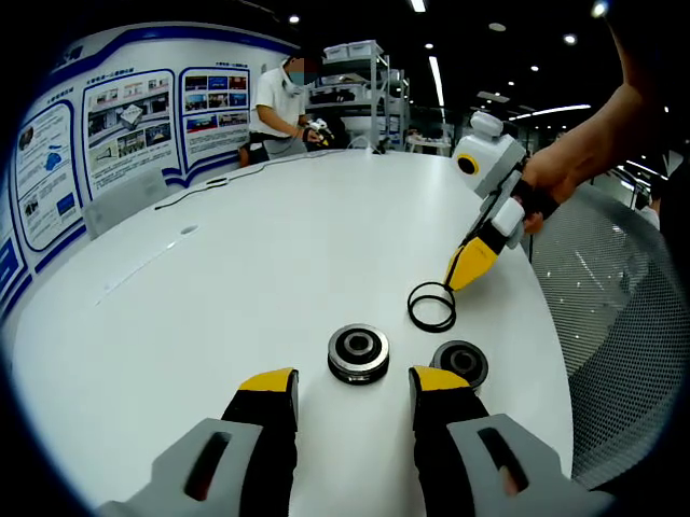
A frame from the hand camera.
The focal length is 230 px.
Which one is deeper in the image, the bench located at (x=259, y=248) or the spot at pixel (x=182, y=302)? bench located at (x=259, y=248)
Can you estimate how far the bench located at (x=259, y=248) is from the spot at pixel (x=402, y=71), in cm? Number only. 362.9
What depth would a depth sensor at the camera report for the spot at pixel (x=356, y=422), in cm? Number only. 11.7
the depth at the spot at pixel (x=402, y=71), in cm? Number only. 239.9
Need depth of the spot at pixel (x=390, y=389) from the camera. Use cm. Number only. 13.7
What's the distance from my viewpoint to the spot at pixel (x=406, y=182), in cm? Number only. 63.2
